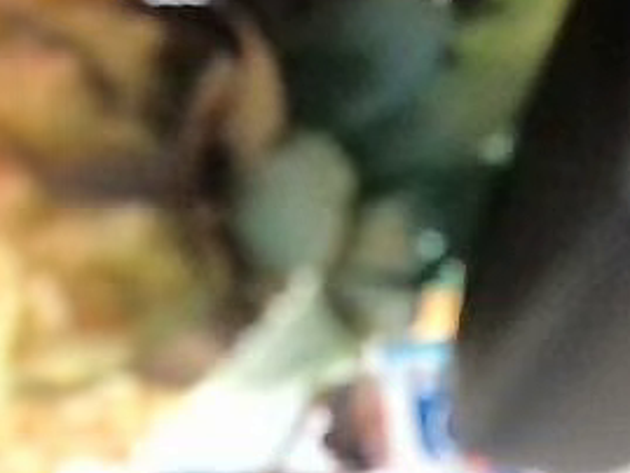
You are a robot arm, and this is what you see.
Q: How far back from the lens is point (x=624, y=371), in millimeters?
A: Close to 68 millimeters.
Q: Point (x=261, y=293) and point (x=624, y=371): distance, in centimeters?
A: Around 4.6 centimeters, point to point.
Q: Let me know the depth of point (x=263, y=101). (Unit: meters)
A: About 0.088 meters from the camera.
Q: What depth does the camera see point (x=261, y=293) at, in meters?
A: 0.094 meters from the camera.
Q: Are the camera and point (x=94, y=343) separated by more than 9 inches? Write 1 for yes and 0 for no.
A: 0
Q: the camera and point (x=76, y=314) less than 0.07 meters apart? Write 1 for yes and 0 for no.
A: 0
